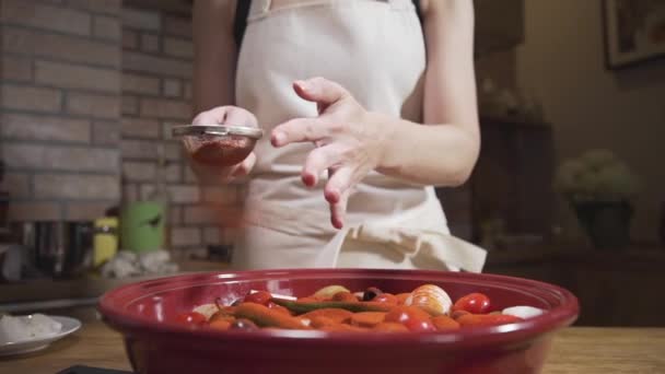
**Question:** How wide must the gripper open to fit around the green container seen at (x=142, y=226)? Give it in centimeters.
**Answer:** 10.8 centimeters

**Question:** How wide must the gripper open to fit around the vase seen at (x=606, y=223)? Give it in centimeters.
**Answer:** 16.7 centimeters

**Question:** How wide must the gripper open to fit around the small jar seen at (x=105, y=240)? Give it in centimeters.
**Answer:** 5.6 centimeters

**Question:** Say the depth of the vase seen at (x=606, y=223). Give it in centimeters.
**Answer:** 227.7 centimeters

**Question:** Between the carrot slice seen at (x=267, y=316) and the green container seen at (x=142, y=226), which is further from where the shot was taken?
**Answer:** The green container

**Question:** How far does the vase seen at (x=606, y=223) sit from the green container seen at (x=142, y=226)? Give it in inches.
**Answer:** 46.1 inches

